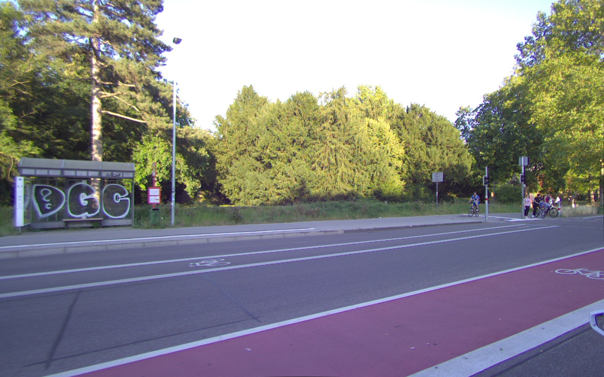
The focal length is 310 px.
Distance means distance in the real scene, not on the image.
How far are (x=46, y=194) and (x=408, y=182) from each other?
41.7 metres

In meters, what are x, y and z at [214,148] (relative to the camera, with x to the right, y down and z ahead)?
(-14.51, -6.54, 49.94)

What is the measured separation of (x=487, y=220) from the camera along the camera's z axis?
1915 cm

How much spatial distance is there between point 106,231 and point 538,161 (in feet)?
238

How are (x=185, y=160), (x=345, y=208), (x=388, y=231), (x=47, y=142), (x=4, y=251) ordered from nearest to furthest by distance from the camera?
(x=4, y=251) < (x=388, y=231) < (x=345, y=208) < (x=47, y=142) < (x=185, y=160)

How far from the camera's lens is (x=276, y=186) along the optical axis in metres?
42.1

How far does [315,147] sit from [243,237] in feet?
99.9

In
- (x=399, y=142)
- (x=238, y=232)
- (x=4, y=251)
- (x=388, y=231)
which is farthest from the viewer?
(x=399, y=142)

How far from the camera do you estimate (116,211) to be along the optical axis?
15.0 metres

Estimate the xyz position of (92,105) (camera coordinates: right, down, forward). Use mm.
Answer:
(-21495, -8379, 31469)

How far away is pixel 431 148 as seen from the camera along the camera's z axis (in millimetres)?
43931

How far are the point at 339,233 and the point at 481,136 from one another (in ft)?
176

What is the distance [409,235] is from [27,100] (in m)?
41.1

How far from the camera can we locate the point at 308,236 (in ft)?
38.8

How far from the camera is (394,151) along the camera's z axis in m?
44.9

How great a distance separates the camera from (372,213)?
2139 cm

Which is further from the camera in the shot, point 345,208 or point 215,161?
point 215,161

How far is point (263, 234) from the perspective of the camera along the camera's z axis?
12.0m

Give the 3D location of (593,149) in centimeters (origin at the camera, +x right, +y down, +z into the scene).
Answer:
(2814, -391, 3011)

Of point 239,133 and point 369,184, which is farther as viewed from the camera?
point 239,133

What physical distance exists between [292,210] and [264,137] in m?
22.4

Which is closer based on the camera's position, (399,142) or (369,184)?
(369,184)

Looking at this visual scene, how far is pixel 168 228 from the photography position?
1317cm
